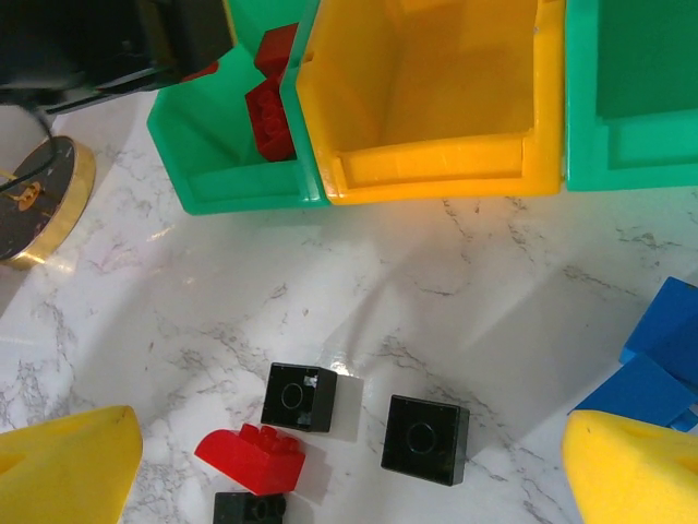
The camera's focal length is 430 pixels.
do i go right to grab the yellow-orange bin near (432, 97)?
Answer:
Yes
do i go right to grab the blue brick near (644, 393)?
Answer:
Yes
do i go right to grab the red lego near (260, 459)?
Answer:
No
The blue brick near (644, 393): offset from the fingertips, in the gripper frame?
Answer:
Right: 92 mm, then down: 20 mm, then forward: 36 mm
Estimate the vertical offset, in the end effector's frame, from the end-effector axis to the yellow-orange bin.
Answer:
Up: 55 mm
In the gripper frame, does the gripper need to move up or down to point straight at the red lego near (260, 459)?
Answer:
Down
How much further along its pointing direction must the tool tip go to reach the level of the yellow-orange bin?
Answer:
220 mm
